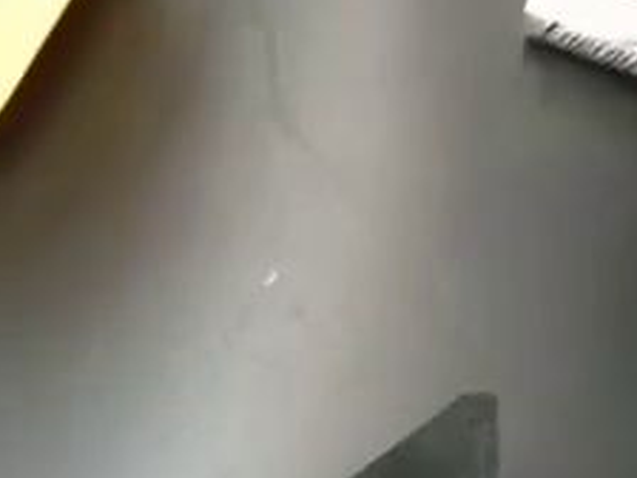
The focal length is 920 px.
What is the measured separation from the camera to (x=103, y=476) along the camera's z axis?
158 mm

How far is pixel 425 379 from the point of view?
159mm

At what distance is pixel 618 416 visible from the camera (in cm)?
15.2

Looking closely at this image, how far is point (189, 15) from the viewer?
20.2 cm

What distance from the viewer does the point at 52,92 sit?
195 mm

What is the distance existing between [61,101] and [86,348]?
53 millimetres

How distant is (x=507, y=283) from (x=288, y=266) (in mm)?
40

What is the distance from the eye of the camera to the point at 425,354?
0.530 feet

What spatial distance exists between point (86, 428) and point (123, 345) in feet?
0.049

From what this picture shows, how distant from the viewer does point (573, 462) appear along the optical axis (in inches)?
5.89

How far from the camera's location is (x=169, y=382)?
165 mm

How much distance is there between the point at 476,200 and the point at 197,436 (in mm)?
66

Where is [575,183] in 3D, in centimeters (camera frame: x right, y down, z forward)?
(5.0, -1.1, 17.5)

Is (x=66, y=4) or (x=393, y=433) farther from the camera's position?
(x=66, y=4)

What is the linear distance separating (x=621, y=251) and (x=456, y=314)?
0.034 metres

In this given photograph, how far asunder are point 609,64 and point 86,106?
0.341 feet

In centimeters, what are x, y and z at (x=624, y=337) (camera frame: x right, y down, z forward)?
(5.5, 1.8, 15.9)

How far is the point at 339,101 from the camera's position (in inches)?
7.43

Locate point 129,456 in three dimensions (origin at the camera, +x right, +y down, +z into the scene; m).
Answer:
(-0.030, 0.036, 0.159)
